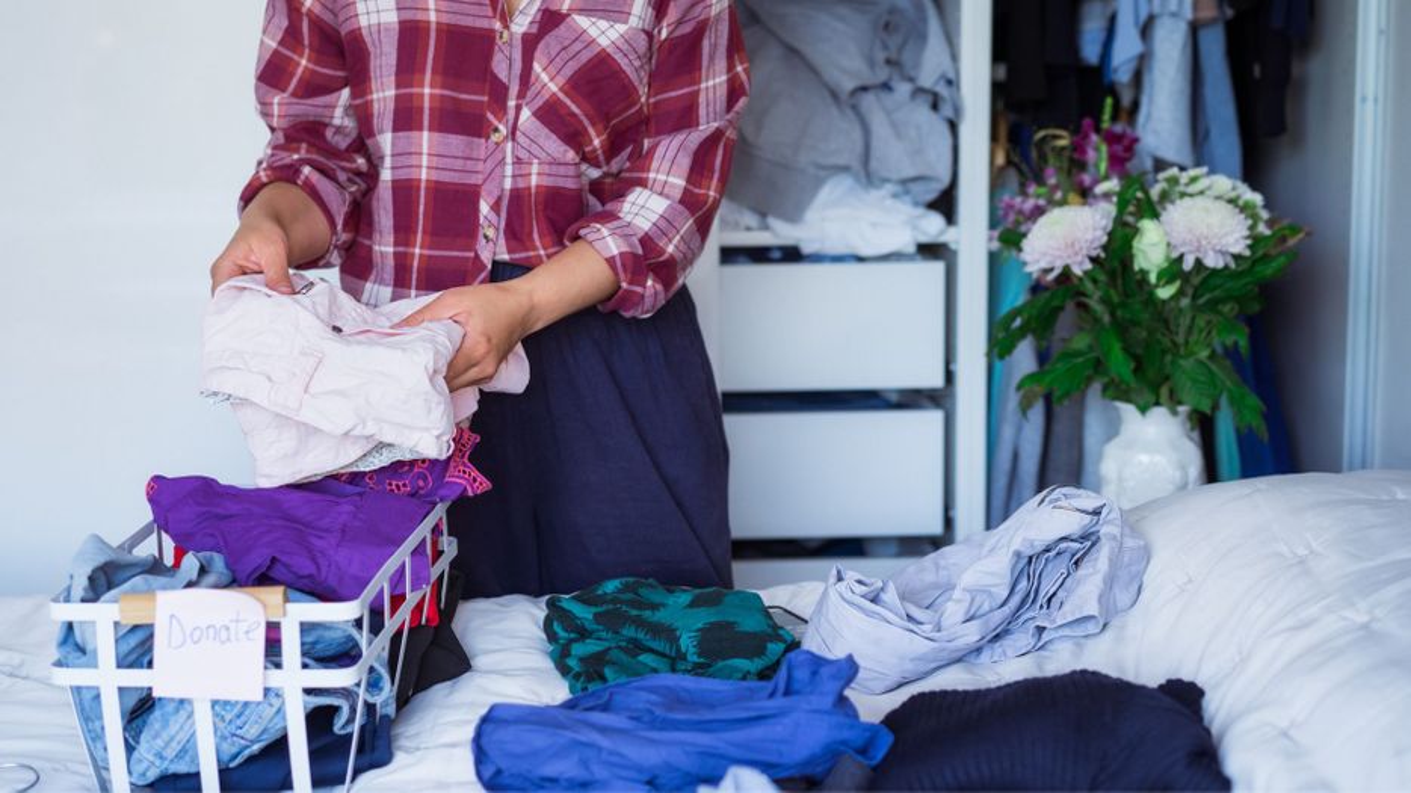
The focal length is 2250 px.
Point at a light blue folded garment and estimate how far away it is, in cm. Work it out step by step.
Pixel: (985, 594)
Endpoints: (807, 648), (1142, 543)
Span in pixels = sqrt((1142 - 807)^2 + (648 - 543)^2) = 351 px
Physical span: about 33.6 cm
Depth = focal length * physical span / span in pixels = 2250 * 33.6 / 351 = 215.4 cm
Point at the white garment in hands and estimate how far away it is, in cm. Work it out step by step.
Pixel: (334, 378)
Endpoints: (204, 354), (521, 390)
Span in pixels = sqrt((521 - 204)^2 + (390 - 354)^2) = 319 px
Physical span: about 28.6 cm
Depth = focal length * physical span / span in pixels = 2250 * 28.6 / 319 = 201.7 cm
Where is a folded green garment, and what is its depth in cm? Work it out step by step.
Pixel: (662, 633)
Endpoints: (544, 630), (792, 636)
Span in pixels = sqrt((792 - 544)^2 + (636 - 630)^2) = 248 px
Physical span: about 23.3 cm
Depth = focal length * physical span / span in pixels = 2250 * 23.3 / 248 = 211.4 cm
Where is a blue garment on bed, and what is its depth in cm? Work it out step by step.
Pixel: (680, 730)
Endpoints: (475, 751), (883, 727)
Span in pixels = sqrt((883 - 475)^2 + (751 - 727)^2) = 409 px
Physical span: about 32.9 cm
Depth = focal length * physical span / span in pixels = 2250 * 32.9 / 409 = 181.0 cm
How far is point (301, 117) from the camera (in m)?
2.495
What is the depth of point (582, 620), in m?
2.187
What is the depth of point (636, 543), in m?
2.469
